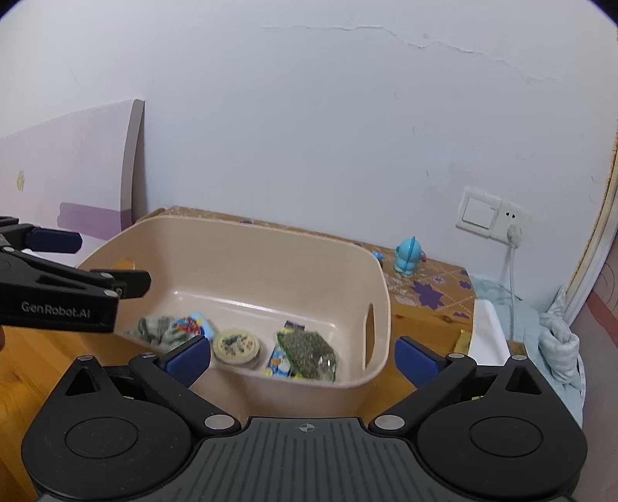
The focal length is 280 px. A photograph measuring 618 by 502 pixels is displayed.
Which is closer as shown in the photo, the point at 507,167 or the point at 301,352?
the point at 301,352

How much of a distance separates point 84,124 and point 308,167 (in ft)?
2.18

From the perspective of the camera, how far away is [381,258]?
1.775 feet

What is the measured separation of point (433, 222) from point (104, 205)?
31.46 inches

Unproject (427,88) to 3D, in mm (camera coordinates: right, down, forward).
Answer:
(226, -347, 432)

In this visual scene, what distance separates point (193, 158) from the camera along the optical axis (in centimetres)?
60.9

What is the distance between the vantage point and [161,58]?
485 mm

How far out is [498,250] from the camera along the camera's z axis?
0.55 meters

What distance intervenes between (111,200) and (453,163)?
796 millimetres

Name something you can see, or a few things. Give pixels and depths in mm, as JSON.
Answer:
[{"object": "green foil packet", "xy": [309, 353], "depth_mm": 290}, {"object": "beige plastic basket", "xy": [251, 263], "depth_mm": 350}, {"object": "colourful snack packet", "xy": [193, 324], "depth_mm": 304}, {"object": "grey-green knitted cloth", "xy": [157, 328], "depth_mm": 269}, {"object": "round tin", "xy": [236, 346], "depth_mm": 296}]

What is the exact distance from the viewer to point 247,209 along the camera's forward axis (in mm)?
643

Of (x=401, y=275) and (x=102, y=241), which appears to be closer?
(x=401, y=275)

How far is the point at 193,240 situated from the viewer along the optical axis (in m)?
0.35

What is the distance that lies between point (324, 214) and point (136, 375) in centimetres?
56.6

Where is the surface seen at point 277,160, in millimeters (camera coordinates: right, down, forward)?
(-63, -234, 574)

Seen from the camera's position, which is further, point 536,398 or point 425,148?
point 425,148

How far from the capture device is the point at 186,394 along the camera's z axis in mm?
67

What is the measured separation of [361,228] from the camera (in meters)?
0.61
